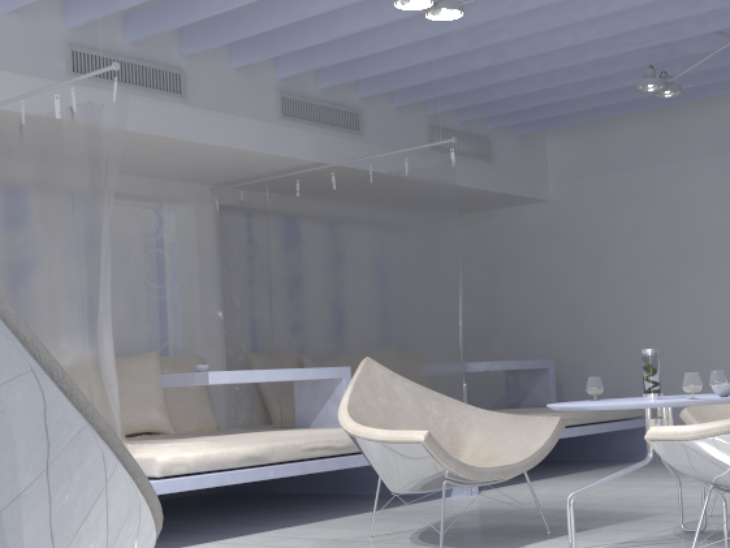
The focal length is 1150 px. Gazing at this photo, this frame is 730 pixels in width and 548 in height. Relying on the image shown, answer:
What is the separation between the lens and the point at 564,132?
896 cm

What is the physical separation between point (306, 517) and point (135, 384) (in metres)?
1.75

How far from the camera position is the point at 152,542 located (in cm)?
117

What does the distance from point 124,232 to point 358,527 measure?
307 cm

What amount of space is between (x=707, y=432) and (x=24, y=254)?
10.6 feet

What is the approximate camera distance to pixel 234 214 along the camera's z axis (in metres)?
7.61

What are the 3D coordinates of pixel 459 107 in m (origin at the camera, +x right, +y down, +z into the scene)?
(0.64, -1.11, 7.76)

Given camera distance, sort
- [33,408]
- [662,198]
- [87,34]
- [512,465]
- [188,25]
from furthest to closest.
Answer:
1. [662,198]
2. [188,25]
3. [87,34]
4. [512,465]
5. [33,408]

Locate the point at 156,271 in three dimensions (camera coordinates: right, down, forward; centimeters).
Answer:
(-133, -1, 763)

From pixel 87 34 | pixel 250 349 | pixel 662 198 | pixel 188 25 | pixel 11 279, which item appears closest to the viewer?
pixel 11 279

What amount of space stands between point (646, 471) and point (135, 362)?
3.19 meters

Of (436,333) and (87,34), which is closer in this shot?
(87,34)

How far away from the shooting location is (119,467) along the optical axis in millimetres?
988

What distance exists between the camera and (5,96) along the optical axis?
560 centimetres

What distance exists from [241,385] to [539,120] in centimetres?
300

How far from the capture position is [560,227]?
8.94 m

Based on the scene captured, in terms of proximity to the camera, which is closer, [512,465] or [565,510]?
[512,465]

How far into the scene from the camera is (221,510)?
20.7 feet

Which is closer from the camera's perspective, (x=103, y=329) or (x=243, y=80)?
(x=103, y=329)

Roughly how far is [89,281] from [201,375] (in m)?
1.34

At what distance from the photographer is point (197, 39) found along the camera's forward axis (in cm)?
630

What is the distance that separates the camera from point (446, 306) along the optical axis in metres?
6.40

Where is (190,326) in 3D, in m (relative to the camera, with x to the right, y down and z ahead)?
(-1.13, 0.34, 7.66)
